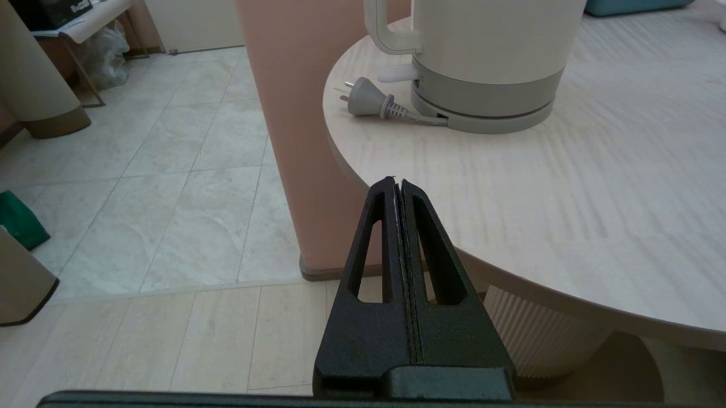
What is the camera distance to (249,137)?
1.669 metres

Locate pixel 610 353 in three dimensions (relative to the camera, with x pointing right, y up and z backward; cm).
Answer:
(56.5, -34.1, -85.5)

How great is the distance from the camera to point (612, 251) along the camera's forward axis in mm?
240

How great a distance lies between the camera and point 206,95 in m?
1.976

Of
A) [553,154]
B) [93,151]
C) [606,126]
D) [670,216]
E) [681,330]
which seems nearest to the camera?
[681,330]

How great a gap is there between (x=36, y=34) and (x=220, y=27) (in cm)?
94.3

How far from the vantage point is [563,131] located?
1.117 feet

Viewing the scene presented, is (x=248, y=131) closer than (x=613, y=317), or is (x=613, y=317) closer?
(x=613, y=317)

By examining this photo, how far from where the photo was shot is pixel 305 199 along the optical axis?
35.79 inches

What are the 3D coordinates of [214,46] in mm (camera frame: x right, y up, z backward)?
(-997, 1054, -2437)

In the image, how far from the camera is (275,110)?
743mm

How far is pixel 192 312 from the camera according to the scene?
106.0cm

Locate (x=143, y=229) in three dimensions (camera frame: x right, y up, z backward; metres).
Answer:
(-0.783, -0.080, -1.296)

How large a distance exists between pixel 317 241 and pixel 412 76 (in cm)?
72.1

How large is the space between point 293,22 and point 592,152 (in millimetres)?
526

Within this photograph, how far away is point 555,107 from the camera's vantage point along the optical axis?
1.219 ft

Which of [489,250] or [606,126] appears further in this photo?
[606,126]

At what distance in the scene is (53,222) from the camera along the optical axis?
1.350 m

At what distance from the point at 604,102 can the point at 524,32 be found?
15.2 centimetres

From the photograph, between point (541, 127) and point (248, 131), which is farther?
point (248, 131)

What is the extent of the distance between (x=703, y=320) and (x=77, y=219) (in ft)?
5.555

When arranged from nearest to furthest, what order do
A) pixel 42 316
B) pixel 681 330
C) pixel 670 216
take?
pixel 681 330, pixel 670 216, pixel 42 316

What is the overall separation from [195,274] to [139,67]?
1.777 meters
